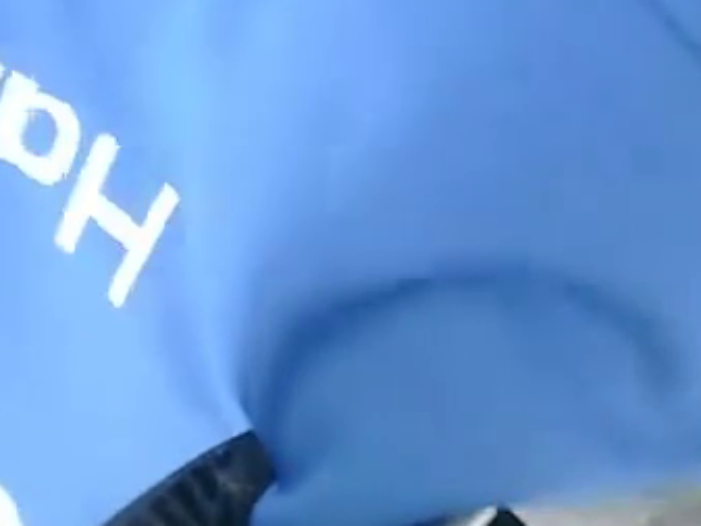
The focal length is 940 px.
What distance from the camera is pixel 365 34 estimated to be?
14.7 centimetres

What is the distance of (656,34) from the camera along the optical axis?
145mm

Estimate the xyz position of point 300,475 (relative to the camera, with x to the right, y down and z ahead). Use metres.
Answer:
(-0.007, 0.028, 0.125)

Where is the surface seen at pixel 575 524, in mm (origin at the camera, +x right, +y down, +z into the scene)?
(49, 57, 201)

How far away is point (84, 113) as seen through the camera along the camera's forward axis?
16.0 centimetres

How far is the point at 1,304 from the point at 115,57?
0.053 metres

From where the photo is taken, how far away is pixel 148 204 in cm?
16.4

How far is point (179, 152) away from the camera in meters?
0.159

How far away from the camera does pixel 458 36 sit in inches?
5.74

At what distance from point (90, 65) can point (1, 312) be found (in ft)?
0.168

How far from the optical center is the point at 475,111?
14.8cm

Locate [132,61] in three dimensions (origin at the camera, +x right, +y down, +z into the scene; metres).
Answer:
(-0.035, -0.032, 0.155)

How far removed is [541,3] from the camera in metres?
0.144

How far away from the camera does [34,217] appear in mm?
169
